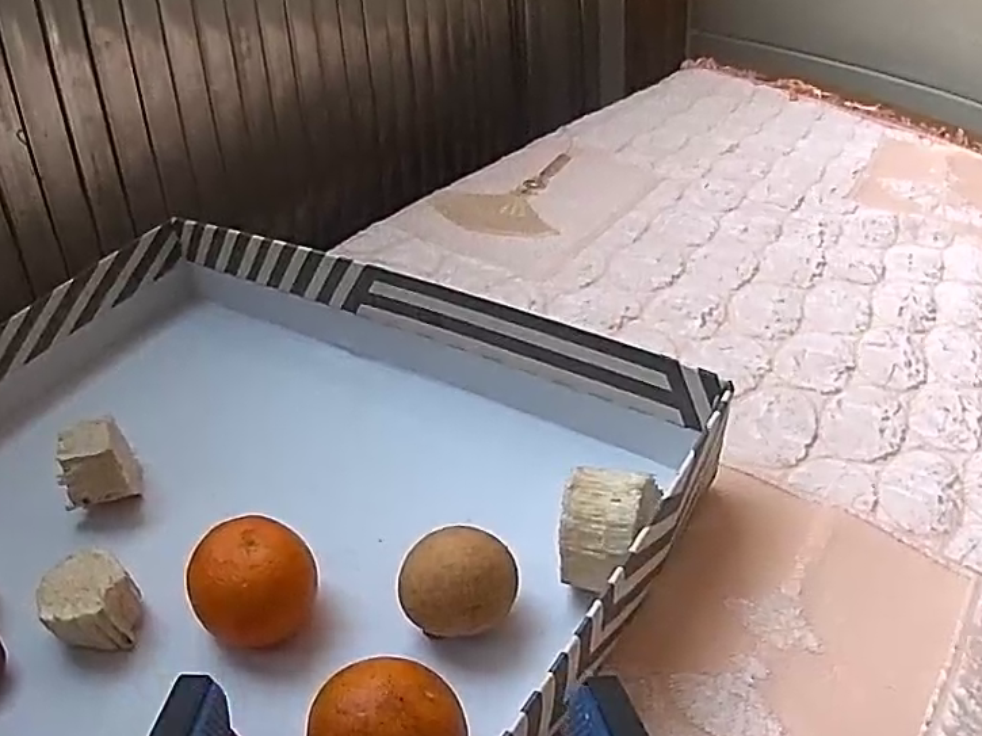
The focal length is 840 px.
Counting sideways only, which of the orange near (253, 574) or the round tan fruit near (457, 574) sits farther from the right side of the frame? the orange
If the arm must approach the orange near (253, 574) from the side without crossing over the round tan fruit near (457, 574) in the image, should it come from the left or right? left
